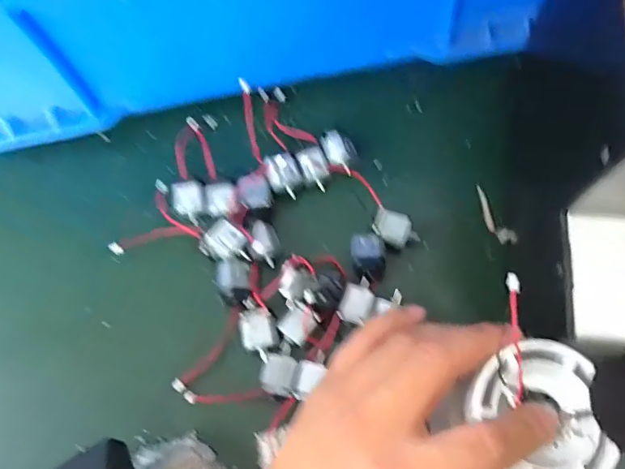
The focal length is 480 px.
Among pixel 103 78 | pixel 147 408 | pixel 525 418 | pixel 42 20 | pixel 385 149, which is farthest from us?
pixel 147 408

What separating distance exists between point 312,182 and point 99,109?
5.46 inches

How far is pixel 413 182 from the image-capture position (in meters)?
0.309

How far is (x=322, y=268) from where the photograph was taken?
0.923ft

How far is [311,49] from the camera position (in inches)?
11.34

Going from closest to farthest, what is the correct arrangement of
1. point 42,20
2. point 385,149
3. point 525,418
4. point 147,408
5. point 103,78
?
point 525,418 < point 42,20 < point 103,78 < point 385,149 < point 147,408

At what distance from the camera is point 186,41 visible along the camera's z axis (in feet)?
0.872

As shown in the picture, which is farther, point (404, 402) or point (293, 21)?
point (293, 21)

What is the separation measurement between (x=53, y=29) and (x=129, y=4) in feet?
0.169

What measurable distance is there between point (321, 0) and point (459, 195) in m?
0.141

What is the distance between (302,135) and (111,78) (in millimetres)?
119

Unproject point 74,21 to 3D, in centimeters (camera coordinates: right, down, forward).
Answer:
(-11.9, -10.7, 24.8)

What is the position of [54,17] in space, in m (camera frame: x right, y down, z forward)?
(-0.127, -0.107, 0.245)

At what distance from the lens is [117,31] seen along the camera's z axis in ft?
0.828

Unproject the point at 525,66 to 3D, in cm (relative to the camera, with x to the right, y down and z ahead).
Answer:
(13.5, -10.7, 29.8)

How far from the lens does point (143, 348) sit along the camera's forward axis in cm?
51.3

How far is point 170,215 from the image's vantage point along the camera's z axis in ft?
0.992

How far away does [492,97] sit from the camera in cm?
30.8

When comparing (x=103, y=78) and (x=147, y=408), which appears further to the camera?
(x=147, y=408)

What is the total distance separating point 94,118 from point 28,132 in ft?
0.134

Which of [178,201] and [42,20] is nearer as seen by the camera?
[42,20]

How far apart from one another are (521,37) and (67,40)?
25.7 centimetres

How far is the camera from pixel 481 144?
307mm
